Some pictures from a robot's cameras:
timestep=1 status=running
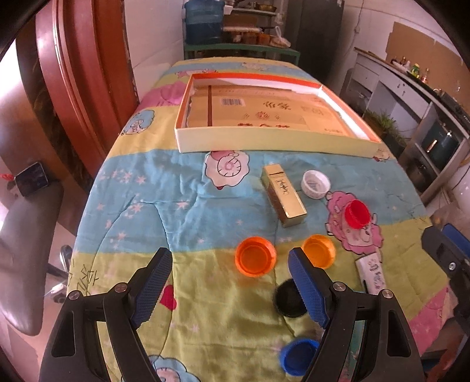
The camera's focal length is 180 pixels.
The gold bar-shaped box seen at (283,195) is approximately 2.5 centimeters in width.
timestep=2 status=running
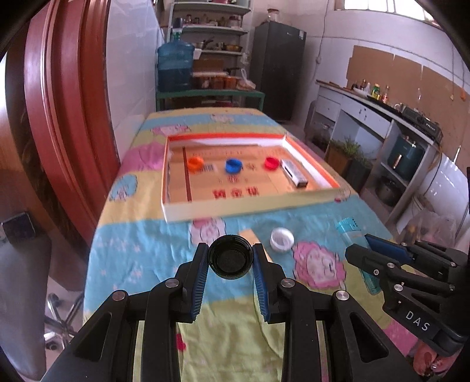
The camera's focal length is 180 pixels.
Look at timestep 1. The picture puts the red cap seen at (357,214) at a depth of 16.1 centimeters.
